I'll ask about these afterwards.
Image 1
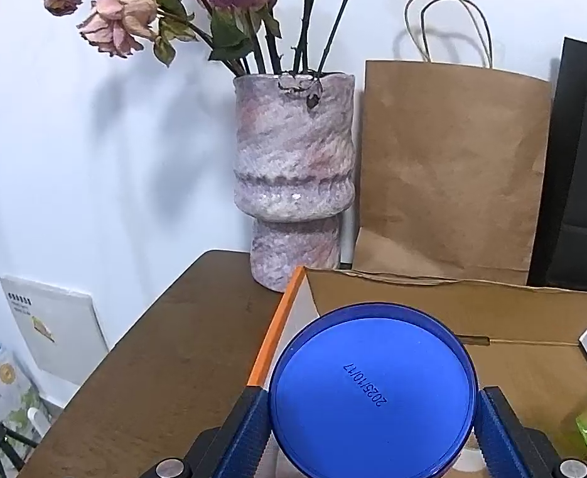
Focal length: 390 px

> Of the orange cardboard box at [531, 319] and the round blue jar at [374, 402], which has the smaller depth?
the round blue jar
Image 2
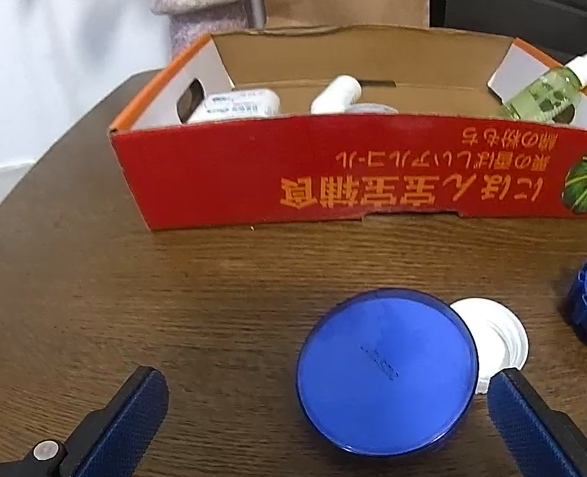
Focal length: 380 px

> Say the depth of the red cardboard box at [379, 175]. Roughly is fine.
about 19 cm
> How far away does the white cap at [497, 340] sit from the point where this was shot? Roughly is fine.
about 13 cm
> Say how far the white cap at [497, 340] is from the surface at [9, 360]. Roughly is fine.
about 25 cm
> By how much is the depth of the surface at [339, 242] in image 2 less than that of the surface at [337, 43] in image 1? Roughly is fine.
21 cm
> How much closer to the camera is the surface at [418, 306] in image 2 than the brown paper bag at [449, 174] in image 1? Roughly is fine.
24 cm
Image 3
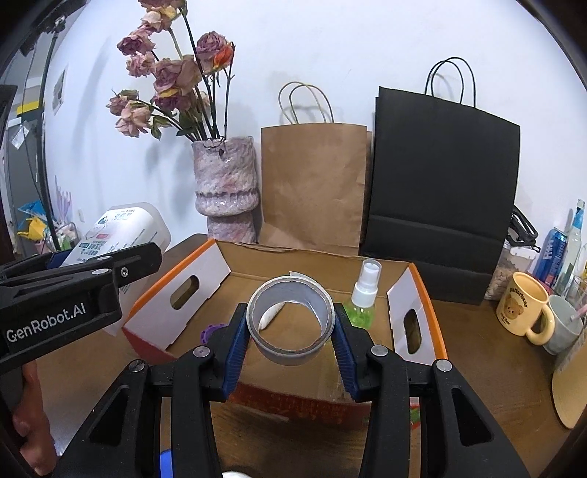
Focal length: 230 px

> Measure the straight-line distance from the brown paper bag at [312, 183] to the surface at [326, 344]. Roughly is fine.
about 26 cm
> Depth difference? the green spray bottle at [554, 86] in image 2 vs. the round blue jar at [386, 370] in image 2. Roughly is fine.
about 10 cm
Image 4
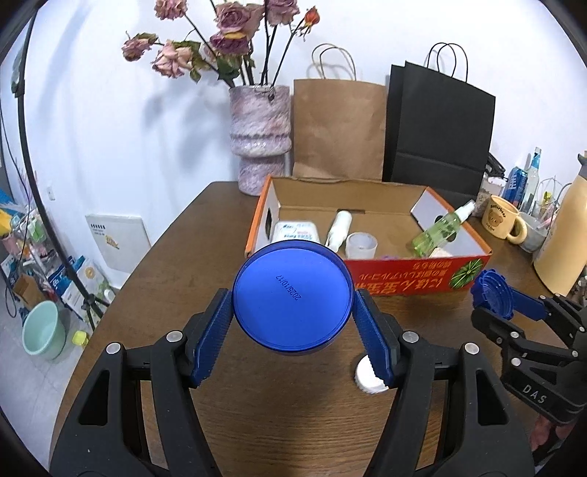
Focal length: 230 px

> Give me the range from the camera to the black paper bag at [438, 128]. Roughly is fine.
about 35 cm
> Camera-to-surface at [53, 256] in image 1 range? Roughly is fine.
about 72 cm
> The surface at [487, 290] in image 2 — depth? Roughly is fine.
about 17 cm
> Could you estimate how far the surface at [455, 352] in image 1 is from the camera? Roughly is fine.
about 11 cm
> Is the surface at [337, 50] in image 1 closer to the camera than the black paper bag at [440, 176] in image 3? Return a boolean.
false
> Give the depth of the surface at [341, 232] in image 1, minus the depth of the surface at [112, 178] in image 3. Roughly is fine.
-19 cm
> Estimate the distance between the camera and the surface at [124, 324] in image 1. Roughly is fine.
about 73 cm
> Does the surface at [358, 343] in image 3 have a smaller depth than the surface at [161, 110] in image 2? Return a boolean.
true
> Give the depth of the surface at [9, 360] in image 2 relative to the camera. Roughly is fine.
about 16 cm
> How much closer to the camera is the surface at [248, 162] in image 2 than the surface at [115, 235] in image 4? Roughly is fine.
56 cm
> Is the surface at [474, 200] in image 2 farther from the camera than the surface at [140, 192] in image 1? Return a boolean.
false
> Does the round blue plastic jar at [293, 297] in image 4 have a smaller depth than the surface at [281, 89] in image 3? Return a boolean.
true
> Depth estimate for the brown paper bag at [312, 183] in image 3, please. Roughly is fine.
about 38 cm
